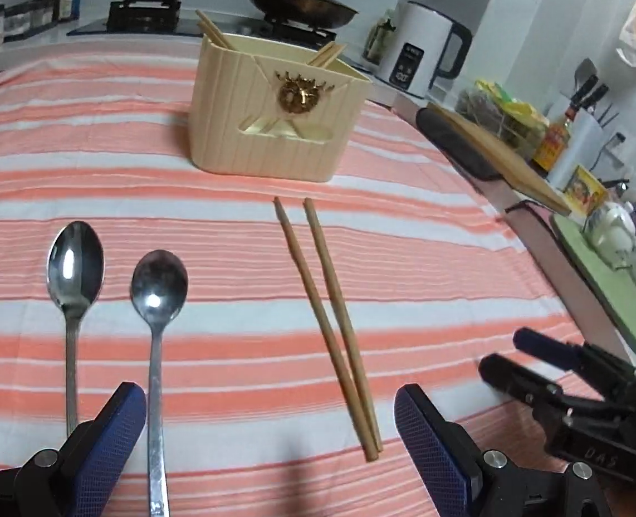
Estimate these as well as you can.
Find which of the spot at pixel (120, 311) and the cream utensil holder at (277, 109) lies farther from the camera. Answer: The cream utensil holder at (277, 109)
How far away does the spot at pixel (23, 168) sit from the point where this was shot? Answer: 23.6 cm
Quick sanity check: the spot at pixel (313, 237) more than 20 cm out from the camera? Reply YES or NO. Answer: YES
Give me the depth of the spot at pixel (93, 490). Answer: 5.7 cm
